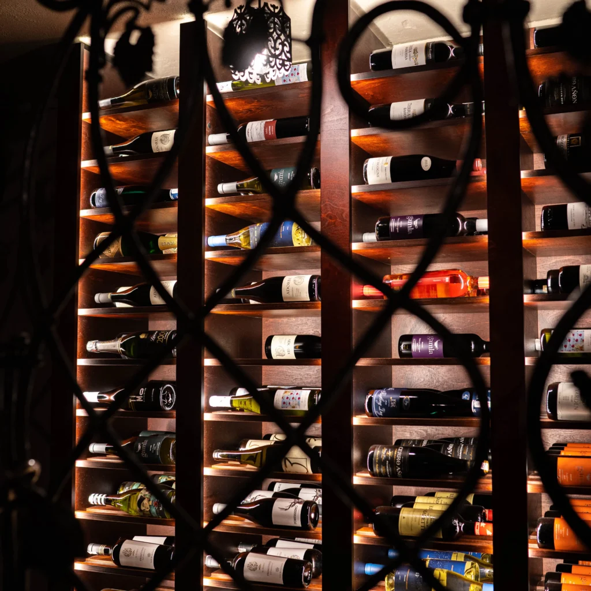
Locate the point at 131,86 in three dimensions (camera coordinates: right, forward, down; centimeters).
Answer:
(-11, 44, -14)

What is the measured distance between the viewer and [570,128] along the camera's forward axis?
2.21 metres

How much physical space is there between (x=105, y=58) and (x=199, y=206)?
6.66ft

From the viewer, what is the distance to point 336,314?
7.34 feet

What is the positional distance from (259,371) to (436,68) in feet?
4.49

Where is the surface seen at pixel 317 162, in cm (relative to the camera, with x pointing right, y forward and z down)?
(8, 244, -49)

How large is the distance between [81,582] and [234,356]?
2.20 metres

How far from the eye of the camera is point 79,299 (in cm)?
269

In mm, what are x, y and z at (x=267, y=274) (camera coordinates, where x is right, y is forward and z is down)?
(-117, 2793, -88)

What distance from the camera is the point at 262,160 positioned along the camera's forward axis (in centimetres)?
257

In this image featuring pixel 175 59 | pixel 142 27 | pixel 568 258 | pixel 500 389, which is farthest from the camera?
pixel 175 59

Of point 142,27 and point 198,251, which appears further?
point 198,251

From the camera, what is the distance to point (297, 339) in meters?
2.41

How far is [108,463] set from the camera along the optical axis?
2.56 m

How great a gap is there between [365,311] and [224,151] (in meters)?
0.80

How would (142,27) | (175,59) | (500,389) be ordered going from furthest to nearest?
(175,59), (500,389), (142,27)

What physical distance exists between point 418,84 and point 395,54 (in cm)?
13

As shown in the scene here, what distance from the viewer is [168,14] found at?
255 cm

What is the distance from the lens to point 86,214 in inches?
106

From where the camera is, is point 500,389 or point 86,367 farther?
point 86,367

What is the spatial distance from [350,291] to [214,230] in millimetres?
637

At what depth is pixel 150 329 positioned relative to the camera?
305cm
